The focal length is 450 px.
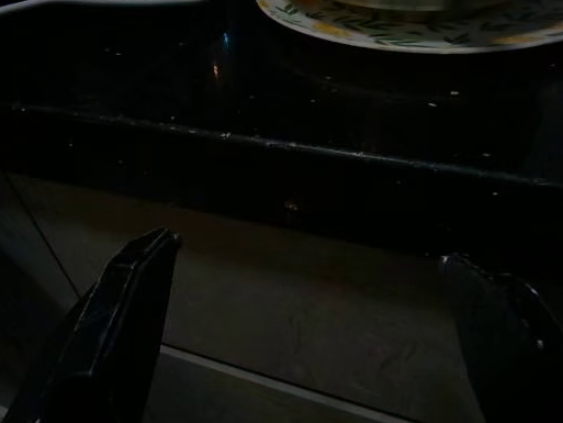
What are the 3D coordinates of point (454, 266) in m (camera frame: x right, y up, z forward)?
(0.039, -0.012, 0.102)

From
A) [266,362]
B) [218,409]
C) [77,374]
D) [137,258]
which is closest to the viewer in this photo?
[77,374]

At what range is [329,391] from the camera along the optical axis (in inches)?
12.55

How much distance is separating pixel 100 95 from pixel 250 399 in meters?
0.273

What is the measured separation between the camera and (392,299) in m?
0.226

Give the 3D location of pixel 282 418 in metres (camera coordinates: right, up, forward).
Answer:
(0.001, -0.172, 0.380)

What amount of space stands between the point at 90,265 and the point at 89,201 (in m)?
0.074

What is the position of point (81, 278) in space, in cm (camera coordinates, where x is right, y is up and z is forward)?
(-15.2, -5.0, 33.9)

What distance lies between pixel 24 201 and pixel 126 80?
0.426 ft

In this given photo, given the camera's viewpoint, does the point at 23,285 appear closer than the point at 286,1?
No

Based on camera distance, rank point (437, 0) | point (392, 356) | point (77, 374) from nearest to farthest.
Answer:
point (77, 374) < point (437, 0) < point (392, 356)

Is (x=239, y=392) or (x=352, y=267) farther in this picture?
(x=239, y=392)

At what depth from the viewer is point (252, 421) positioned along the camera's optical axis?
0.408m

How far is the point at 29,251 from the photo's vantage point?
13.26 inches

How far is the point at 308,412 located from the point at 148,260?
308 mm

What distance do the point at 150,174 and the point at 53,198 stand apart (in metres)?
0.104

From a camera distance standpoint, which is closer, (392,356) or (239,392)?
(392,356)

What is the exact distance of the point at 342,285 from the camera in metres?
0.232

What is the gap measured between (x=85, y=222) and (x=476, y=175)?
0.767ft

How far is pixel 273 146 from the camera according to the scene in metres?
0.177

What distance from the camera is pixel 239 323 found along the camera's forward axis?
0.297 metres

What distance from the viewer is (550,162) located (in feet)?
0.507

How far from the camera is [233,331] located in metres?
0.307
